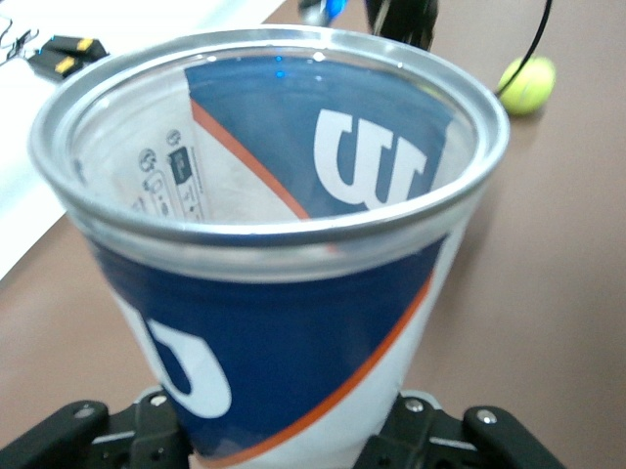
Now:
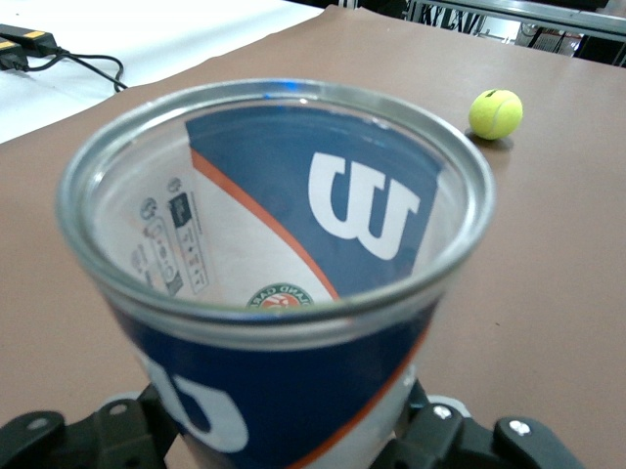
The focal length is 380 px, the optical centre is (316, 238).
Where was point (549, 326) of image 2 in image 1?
[545, 314]
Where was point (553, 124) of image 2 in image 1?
[597, 69]
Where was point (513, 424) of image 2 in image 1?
on the gripper
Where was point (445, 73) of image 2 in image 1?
[483, 9]
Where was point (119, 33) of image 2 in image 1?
[152, 16]
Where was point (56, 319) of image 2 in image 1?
hidden
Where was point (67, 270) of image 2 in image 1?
hidden
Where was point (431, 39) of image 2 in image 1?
out of view
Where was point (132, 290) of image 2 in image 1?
moved
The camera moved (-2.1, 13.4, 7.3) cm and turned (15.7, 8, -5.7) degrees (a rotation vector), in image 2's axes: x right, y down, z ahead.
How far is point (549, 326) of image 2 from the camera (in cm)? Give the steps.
Match in image 1: (545, 314)
Lens distortion: small
Corrected for the turn = (545, 314) rotated by (-15.7, -8, 5.7) degrees = (483, 443)
Parallax in y = 443 - 326 = 117 px
Pixels from centre = 443 - 238 = 205 px
Depth = (focal length * move down - pixels from centre * move ahead) / parallax = (380 * 13.4 - 205 * 7.3) / 117 = (5092 - 1496.5) / 117 = 3595.5 / 117 = 30.7 cm
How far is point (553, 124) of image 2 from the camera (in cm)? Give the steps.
Match in image 1: (597, 69)
Lens distortion: small
Corrected for the turn = (597, 69) rotated by (-15.7, -8, 5.7) degrees = (516, 213)
Parallax in y = 213 - 124 = 89 px
Pixels from centre = 213 - 238 = -25 px
Depth = (focal length * move down - pixels from centre * move ahead) / parallax = (380 * 13.4 - (-25) * 7.3) / 89 = (5092 - (-182.5)) / 89 = 5274.5 / 89 = 59.3 cm
